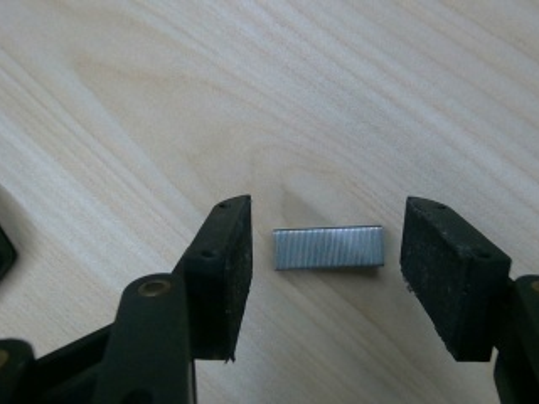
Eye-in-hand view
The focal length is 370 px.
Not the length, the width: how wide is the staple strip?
13 mm or so.
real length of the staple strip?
It measures roughly 33 mm.
